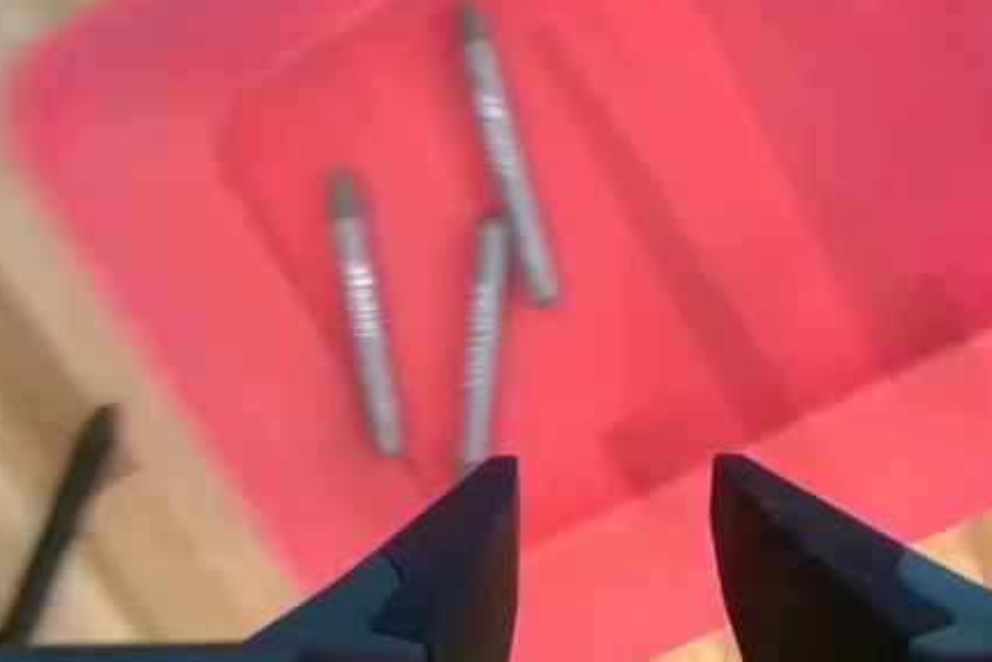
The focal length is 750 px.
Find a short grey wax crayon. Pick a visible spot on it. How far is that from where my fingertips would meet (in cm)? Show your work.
Where the fingertips would meet: at (627, 486), depth ≈ 10.9 cm
Short grey wax crayon: at (484, 77), depth ≈ 20.9 cm
Forward = object depth − fingertip depth = 20.9 − 10.9 = 10.0 cm
Right of the fingertips ≈ -3.0 cm
Down from the fingertips ≈ -9.7 cm
Straight-line distance = √(forward² + right² + down²) = √(10.0² + (-3.0)² + (-9.7)²) = 14.3 cm
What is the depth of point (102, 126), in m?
0.223
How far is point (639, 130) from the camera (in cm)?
21.5
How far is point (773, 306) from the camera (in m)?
0.225
